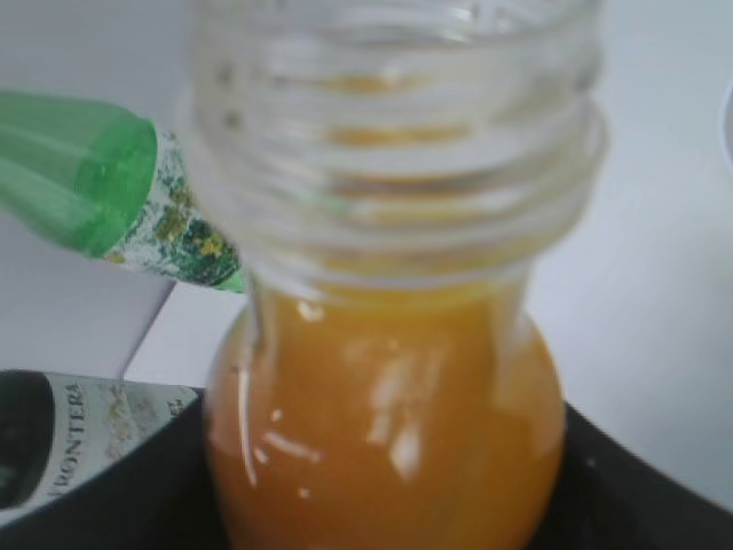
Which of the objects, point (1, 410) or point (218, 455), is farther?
point (1, 410)

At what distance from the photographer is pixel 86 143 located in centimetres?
21.1

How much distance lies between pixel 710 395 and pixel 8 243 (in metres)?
0.47

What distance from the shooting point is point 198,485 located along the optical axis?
82 millimetres

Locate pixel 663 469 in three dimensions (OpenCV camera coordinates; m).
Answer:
(0.104, 0.074, 0.200)

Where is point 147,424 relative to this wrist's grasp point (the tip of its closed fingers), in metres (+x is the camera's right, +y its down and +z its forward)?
(-0.122, 0.056, 0.184)

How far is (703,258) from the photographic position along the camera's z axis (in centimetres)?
21.4

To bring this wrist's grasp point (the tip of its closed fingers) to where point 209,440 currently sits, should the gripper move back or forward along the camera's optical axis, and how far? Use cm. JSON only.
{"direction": "back", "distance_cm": 3.2}

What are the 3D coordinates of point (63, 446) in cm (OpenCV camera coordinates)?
(-14.0, 8.5, 25.9)

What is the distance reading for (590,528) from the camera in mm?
72

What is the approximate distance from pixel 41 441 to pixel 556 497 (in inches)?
9.64

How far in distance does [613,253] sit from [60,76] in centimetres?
31.4

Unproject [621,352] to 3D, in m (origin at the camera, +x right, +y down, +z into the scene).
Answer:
(0.097, 0.036, 0.219)

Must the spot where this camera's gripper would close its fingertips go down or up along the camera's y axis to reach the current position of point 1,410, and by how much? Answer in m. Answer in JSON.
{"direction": "down", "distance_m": 0.033}

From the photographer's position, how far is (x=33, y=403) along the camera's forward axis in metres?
0.26

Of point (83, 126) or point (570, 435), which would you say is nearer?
point (570, 435)

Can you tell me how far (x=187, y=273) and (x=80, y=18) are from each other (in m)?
0.18

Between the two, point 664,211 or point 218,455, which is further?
point 664,211

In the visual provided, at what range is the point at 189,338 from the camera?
36.7 cm

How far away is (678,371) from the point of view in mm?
207

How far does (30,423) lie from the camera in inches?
9.93

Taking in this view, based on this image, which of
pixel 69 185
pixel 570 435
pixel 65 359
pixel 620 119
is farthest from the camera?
pixel 65 359

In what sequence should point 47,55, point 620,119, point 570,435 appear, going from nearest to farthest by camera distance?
point 570,435 → point 620,119 → point 47,55

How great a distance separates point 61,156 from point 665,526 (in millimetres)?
213

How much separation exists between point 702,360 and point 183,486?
0.639ft

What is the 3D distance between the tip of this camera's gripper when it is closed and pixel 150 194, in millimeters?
149

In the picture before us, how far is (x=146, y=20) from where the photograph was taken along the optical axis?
348mm
